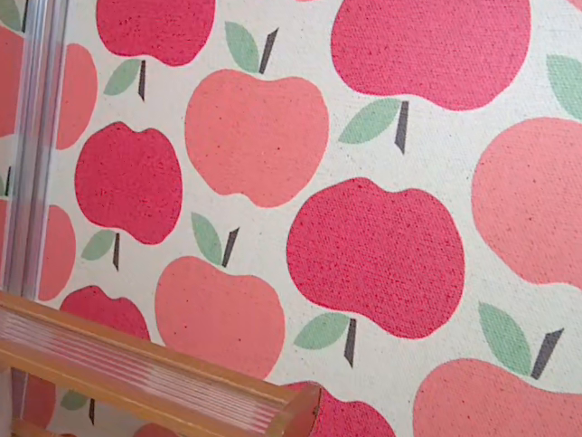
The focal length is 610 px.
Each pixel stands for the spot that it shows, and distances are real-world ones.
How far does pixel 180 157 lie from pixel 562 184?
418 millimetres

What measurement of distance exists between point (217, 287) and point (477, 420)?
0.312 meters

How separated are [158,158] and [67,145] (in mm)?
168

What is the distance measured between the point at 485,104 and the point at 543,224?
0.372 ft

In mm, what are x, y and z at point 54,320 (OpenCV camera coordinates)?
(-202, 82, 500)

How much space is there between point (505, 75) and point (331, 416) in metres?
0.345

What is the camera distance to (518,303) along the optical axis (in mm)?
544

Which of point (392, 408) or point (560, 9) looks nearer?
point (560, 9)

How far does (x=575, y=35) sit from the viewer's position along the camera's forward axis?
0.541 m

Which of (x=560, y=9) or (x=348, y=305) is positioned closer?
(x=560, y=9)

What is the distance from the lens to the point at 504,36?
1.864ft

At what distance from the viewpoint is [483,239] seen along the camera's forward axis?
0.563 meters

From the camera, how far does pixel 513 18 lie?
566mm

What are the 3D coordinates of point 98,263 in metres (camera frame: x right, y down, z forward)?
(-0.260, 0.059, 0.797)

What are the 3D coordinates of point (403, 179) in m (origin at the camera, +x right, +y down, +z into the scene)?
(0.107, -0.032, 0.602)

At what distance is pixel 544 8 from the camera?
21.84 inches

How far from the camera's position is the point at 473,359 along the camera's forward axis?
21.93 inches

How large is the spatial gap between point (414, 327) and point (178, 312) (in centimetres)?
29.1

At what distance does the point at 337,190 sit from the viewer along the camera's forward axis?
2.084 feet

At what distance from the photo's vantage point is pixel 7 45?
80.7cm
